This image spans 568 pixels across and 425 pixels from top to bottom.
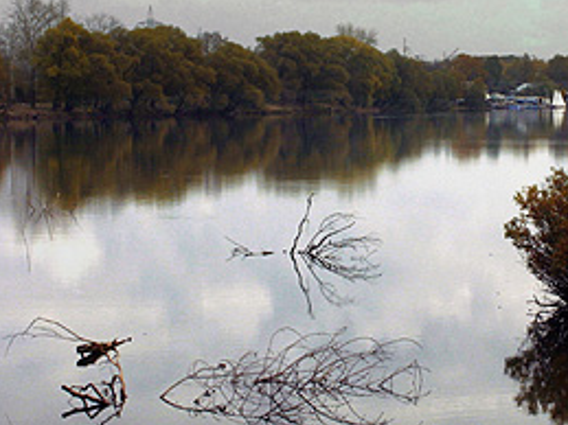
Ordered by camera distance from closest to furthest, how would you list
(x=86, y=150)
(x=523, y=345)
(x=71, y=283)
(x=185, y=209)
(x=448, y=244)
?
(x=523, y=345) < (x=71, y=283) < (x=448, y=244) < (x=185, y=209) < (x=86, y=150)

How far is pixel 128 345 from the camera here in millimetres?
18401

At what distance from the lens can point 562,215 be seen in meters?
19.0

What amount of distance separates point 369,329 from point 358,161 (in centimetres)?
4029

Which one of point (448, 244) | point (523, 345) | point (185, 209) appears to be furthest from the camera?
point (185, 209)

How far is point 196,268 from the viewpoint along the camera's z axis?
25.4m

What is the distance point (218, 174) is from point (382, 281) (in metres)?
26.4

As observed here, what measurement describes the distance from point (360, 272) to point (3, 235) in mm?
10301

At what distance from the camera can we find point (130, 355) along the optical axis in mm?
17847

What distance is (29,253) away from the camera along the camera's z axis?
90.7 feet

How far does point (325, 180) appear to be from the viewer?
47.4 m

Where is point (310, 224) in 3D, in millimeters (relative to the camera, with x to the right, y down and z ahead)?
(746, 332, 32366)

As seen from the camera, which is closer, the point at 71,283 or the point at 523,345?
the point at 523,345

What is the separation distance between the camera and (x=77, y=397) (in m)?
15.5

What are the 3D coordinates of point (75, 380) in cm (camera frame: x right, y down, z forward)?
(-286, 230, 1651)

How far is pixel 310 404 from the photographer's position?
15.2 m

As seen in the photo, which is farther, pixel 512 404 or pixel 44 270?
pixel 44 270

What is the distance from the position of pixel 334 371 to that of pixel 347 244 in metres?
11.8

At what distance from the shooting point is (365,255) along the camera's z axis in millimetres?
27452

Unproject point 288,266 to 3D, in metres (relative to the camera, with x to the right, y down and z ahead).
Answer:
(0.11, 1.19, 25.95)

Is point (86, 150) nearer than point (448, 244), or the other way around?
point (448, 244)

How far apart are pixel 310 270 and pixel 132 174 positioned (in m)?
25.6

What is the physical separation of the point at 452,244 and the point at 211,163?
2892 cm
